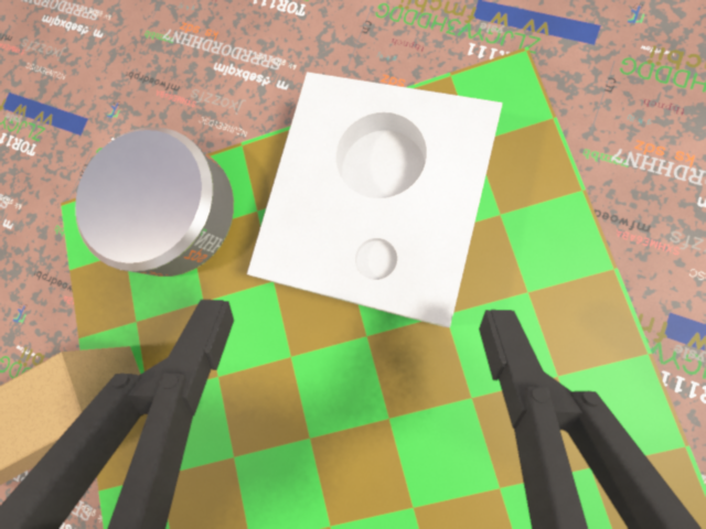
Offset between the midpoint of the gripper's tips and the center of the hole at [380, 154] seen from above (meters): 0.082
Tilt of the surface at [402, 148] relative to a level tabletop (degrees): 0
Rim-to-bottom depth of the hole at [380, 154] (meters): 0.019
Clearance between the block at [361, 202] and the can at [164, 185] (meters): 0.034
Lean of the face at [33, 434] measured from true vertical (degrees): 90
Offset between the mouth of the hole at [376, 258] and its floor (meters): 0.007
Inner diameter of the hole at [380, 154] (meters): 0.046
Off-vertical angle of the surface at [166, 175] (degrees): 90
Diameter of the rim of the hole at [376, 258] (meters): 0.021
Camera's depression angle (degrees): 78
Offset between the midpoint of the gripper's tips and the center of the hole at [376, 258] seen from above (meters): 0.028
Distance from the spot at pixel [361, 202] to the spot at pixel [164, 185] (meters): 0.111
